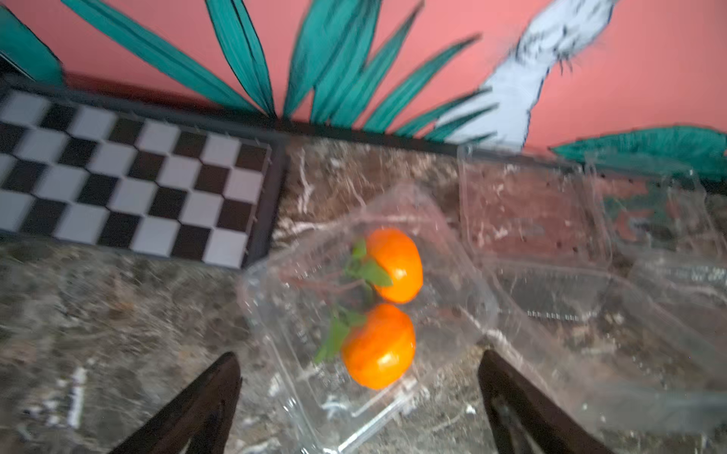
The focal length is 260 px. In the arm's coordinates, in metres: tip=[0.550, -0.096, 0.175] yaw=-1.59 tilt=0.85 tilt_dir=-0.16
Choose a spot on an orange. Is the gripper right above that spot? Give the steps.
Orange: at (379, 345)
Spot straight below the gripper: (331, 340)
Offset right in the picture ≈ 0.030 m
Offset up in the picture ≈ 0.000 m
Picture right, in the arm's axes = (cos(yaw), sin(yaw)) = (cos(-1.59), sin(-1.59)) = (-0.019, -1.000)
Picture up, in the arm's axes = (-sin(yaw), cos(yaw)) = (1.000, -0.019)
Move = offset right × picture right + offset up × picture up = 0.030 × (-0.019, -1.000) + 0.000 × (1.000, -0.019) = (-0.001, -0.030) m
New position = tip + move = (0.550, -0.096) + (-0.001, -0.030) = (0.549, -0.126) m
Length of the move = √((-0.001)² + (-0.030)²) = 0.030 m
Lined up (within 0.02 m)? 0.030 ≥ 0.02, so no
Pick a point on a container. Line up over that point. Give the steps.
Container: at (339, 412)
Spot straight below the gripper: (331, 340)
Offset right in the picture ≈ 0.009 m
Offset up in the picture ≈ -0.054 m
Picture right, in the arm's axes = (cos(yaw), sin(yaw)) = (cos(-1.59), sin(-1.59)) = (-0.019, -1.000)
Picture up, in the arm's axes = (-sin(yaw), cos(yaw)) = (1.000, -0.019)
Move = offset right × picture right + offset up × picture up = 0.009 × (-0.019, -1.000) + (-0.054) × (1.000, -0.019) = (-0.054, -0.008) m
New position = tip + move = (0.550, -0.096) + (-0.054, -0.008) = (0.496, -0.104) m
Length of the move = √((-0.054)² + (-0.008)²) = 0.055 m
Lined up before moving (within 0.02 m)? 0.055 ≥ 0.02, so no
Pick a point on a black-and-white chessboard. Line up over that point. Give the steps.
Black-and-white chessboard: at (122, 178)
Spot straight below the gripper: (331, 340)
Offset right in the picture ≈ -0.181 m
Offset up in the picture ≈ 0.120 m
Picture right, in the arm's axes = (cos(yaw), sin(yaw)) = (cos(-1.59), sin(-1.59)) = (-0.019, -1.000)
Picture up, in the arm's axes = (-sin(yaw), cos(yaw)) = (1.000, -0.019)
Move = offset right × picture right + offset up × picture up = -0.181 × (-0.019, -1.000) + 0.120 × (1.000, -0.019) = (0.123, 0.179) m
New position = tip + move = (0.550, -0.096) + (0.123, 0.179) = (0.673, 0.083) m
Length of the move = √(0.123² + 0.179²) = 0.217 m
Lined up before moving (within 0.02 m)? 0.217 ≥ 0.02, so no
